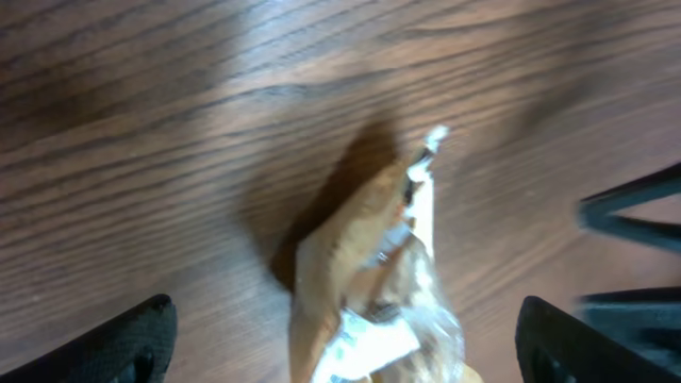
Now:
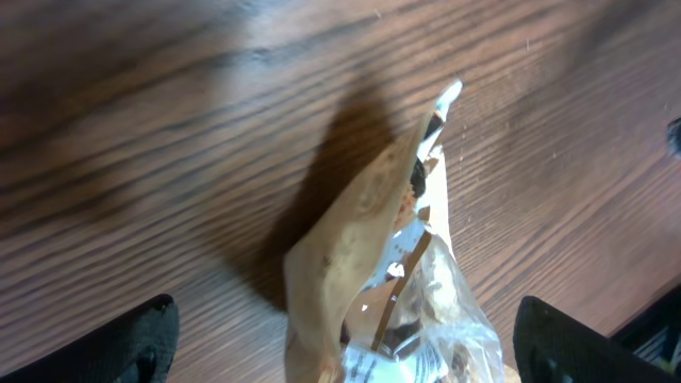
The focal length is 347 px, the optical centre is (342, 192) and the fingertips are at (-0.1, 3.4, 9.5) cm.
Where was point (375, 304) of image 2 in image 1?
[368, 281]
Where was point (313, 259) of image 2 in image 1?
[324, 242]
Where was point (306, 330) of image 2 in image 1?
[311, 301]
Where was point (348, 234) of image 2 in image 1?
[353, 227]
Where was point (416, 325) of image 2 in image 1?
[396, 304]
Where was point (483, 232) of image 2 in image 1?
[463, 250]
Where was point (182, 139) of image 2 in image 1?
[236, 145]
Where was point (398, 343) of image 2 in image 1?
[380, 314]
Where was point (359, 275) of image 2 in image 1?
[359, 257]
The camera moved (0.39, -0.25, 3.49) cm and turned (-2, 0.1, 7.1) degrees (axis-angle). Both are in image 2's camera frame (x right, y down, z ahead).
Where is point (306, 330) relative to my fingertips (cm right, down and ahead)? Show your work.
Same point in image 1: (311, 301)
Lens distortion: small
With the camera's turn undone = (311, 301) rotated by (2, -0.1, -7.1) degrees = (324, 291)
Disparity in y = 291 − 330 = -39 px
Pixels from centre = 291 − 192 = 99 px
Depth = (focal length × move down − pixels from centre × move ahead) ÷ disparity = (347 × (-0.25) − 99 × 3.49) ÷ (-39) = (-86.75 − 345.51) ÷ (-39) = -432.26 ÷ (-39) = 11.1 cm
Right of the camera = (x − centre x) × depth ÷ focal length = (306 − 342) × 11.1 ÷ 347 = -1.2 cm
Down from the camera = (y − centre y) × depth ÷ focal length = (330 − 192) × 11.1 ÷ 347 = 4.4 cm
Offset = (right, down, depth) − fingertips = (-1.2, 4.4, 11.1) − (-0.1, 3.4, 9.5) = (-1.1, 1.0, 1.6) cm
Between the fingers? maybe
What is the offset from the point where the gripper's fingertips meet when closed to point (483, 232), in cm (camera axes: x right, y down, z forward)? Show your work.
Same point in image 1: (463, 250)
Lens distortion: small
With the camera's turn undone = (463, 250) rotated by (2, -0.1, -7.1) degrees = (467, 222)
Disparity in x = 467 − 483 = -16 px
Pixels from centre = 467 − 342 = 125 px
Depth = (focal length × move right − pixels from centre × move ahead) ÷ disparity = (347 × 0.39 − 125 × 3.49) ÷ (-16) = (135.33 − 436.25) ÷ (-16) = -300.92 ÷ (-16) = 18.8 cm
Right of the camera = (x − centre x) × depth ÷ focal length = (483 − 342) × 18.8 ÷ 347 = 7.6 cm
Down from the camera = (y − centre y) × depth ÷ focal length = (232 − 192) × 18.8 ÷ 347 = 2.2 cm
Offset = (right, down, depth) − fingertips = (7.6, 2.2, 18.8) − (-0.1, 3.4, 9.5) = (7.7, -1.2, 9.3) cm
Between the fingers? no
